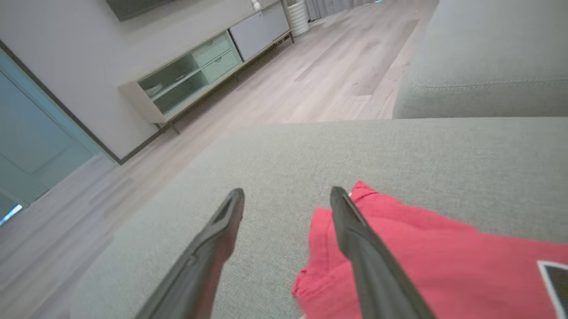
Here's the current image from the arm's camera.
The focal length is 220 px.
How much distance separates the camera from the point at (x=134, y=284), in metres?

0.28 m.

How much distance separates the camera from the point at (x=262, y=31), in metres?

2.34 m.

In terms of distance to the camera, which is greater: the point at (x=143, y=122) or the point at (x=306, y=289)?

The point at (x=143, y=122).

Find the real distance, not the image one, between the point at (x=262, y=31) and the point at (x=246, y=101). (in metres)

1.08 m.

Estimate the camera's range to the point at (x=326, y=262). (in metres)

0.17 m.

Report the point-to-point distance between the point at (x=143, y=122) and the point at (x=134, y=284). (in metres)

2.10 m.

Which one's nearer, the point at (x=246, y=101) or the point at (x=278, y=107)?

The point at (x=278, y=107).

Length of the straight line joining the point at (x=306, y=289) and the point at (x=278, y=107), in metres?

1.42 m.

